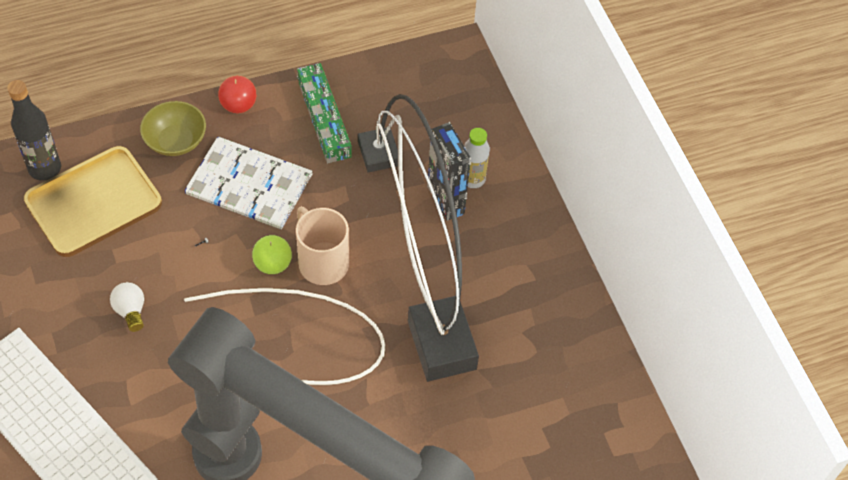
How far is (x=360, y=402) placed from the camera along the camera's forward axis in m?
2.204

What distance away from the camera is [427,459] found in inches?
70.04

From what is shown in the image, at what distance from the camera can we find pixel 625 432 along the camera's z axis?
7.196ft

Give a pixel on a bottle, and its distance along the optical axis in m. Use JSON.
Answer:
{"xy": [33, 134], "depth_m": 2.299}

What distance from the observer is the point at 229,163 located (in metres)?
2.436

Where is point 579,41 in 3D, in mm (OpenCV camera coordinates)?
(248, -317, 2142)

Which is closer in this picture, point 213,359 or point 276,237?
point 213,359

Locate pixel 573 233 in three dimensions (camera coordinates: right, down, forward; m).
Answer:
(0.267, -0.012, 2.395)

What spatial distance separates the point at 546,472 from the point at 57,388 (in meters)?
0.804

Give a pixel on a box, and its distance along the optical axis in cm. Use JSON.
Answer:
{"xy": [453, 168], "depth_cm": 226.3}

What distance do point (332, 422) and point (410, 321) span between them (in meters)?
0.498

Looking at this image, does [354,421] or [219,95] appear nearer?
[354,421]

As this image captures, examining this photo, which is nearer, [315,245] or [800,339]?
[315,245]

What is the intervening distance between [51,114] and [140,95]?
0.712ft

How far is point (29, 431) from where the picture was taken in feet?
7.010

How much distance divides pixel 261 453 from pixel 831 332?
1467mm

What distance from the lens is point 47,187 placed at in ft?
7.879

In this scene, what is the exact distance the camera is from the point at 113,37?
338.1cm

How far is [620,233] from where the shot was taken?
86.55 inches
